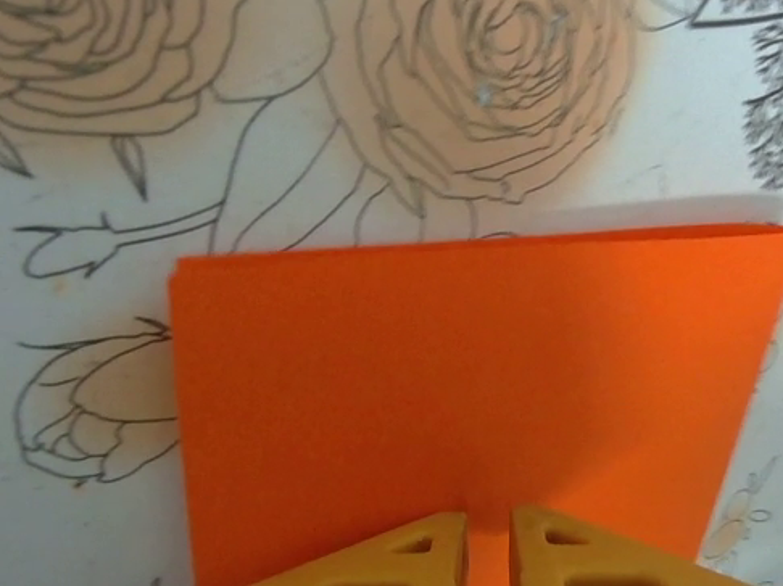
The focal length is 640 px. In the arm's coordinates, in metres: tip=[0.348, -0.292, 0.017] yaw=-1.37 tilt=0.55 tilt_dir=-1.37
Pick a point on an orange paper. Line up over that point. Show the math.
Orange paper: pixel (371, 390)
Where the gripper would land: (484, 533)
Error right in the picture ≈ -0.014 m
Error up in the picture ≈ 0.030 m
Picture right, in the arm's axes = (cos(yaw), sin(yaw)) = (cos(-1.37), sin(-1.37)) = (0.199, -0.980)
Picture up, in the arm's axes = (-sin(yaw), cos(yaw)) = (0.980, 0.199)
Move = error right × picture right + error up × picture up = -0.014 × (0.199, -0.980) + 0.030 × (0.980, 0.199) = (0.027, 0.020) m
New position = tip + move = (0.348, -0.292) + (0.027, 0.020) = (0.375, -0.272) m
Length of the move = √(0.027² + 0.020²) = 0.034 m
Lined up already (within 0.02 m)? 0.034 ≥ 0.02, so no
